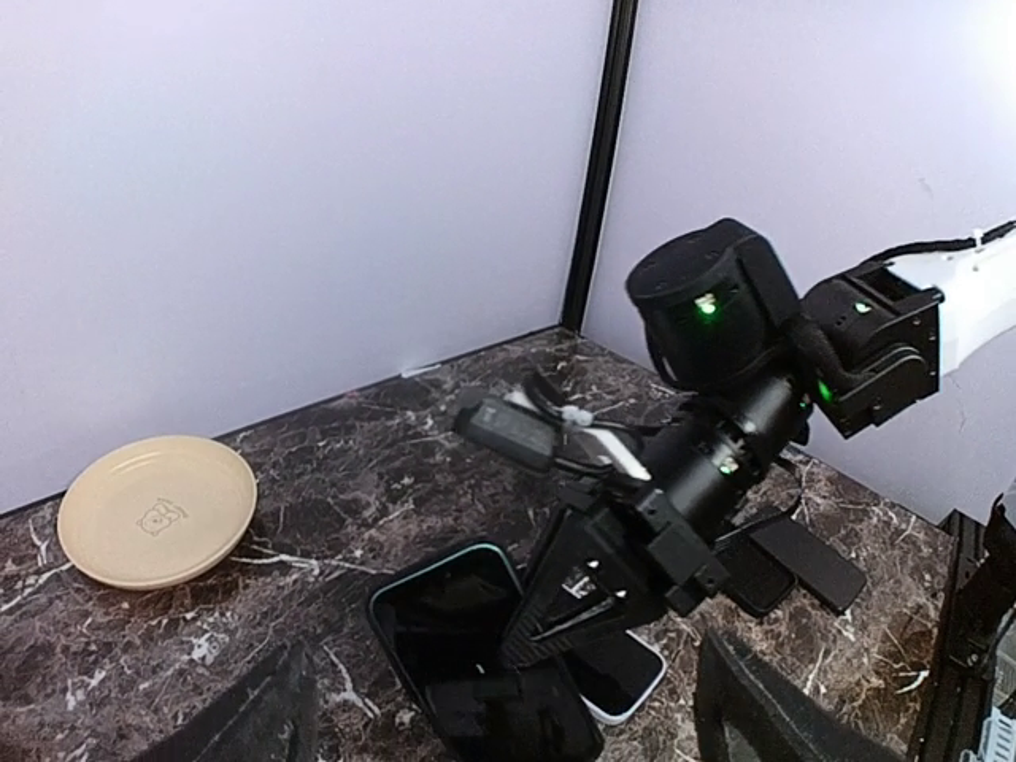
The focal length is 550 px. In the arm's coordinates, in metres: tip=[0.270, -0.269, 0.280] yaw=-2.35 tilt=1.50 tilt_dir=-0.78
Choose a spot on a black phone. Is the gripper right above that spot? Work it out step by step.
Black phone: pixel (438, 618)
Going straight down, the gripper lands: below the image
Error right in the image ≈ -0.017 m
Error up in the image ≈ 0.105 m
Image right, in the arm's axes = (cos(yaw), sin(yaw)) = (cos(-2.35), sin(-2.35)) = (-0.703, -0.711)
Image up, in the arm's axes = (-sin(yaw), cos(yaw)) = (0.711, -0.703)
Move = error right × image right + error up × image up = -0.017 × (-0.703, -0.711) + 0.105 × (0.711, -0.703) = (0.087, -0.062) m
New position = tip + move = (0.270, -0.269) + (0.087, -0.062) = (0.357, -0.331) m
Length of the move = √(0.087² + (-0.062)²) = 0.107 m
Lined up (within 0.02 m)? 0.107 ≥ 0.02, so no
